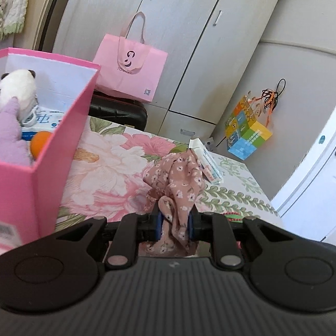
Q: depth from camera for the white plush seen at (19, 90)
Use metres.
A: 0.190 m.
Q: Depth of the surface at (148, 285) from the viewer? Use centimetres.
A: Roughly 5.1 cm from the viewpoint.
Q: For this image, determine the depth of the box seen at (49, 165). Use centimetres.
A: Approximately 10.4 cm.
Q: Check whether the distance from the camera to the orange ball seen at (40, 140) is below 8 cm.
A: nope
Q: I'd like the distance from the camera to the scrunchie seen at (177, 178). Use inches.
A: It's roughly 5.6 in from the lens.
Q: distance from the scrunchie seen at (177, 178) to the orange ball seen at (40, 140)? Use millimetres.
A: Best guess: 169 mm.
